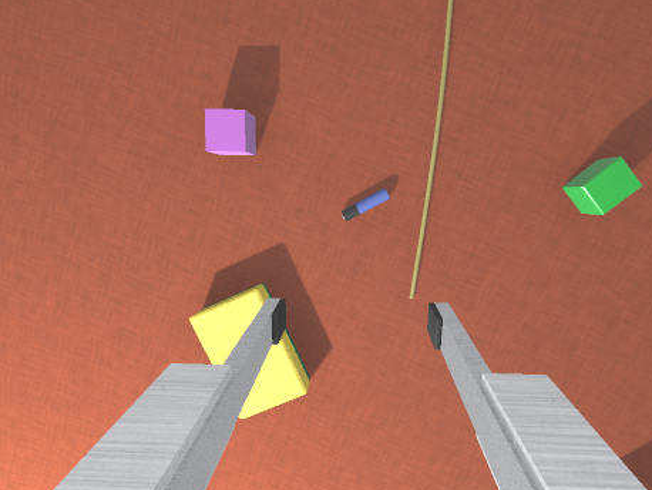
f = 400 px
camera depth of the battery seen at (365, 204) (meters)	0.35
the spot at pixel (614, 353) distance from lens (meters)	0.36
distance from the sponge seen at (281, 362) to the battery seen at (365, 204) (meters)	0.16
